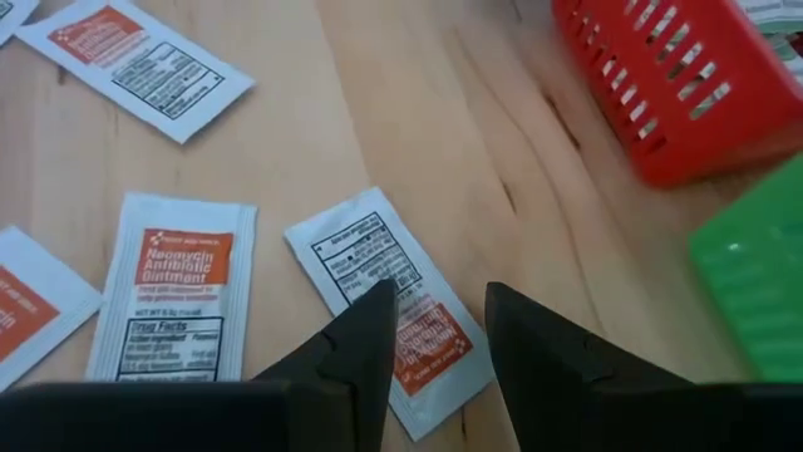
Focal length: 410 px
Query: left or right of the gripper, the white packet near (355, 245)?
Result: Left.
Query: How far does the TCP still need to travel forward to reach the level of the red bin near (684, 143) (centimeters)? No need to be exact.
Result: 3cm forward.
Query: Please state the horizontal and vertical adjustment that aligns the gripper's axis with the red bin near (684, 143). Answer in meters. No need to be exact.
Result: Move the gripper 0.08m right and 0.04m up.
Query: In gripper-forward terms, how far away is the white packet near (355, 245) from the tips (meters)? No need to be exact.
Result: Roughly 0.01m.
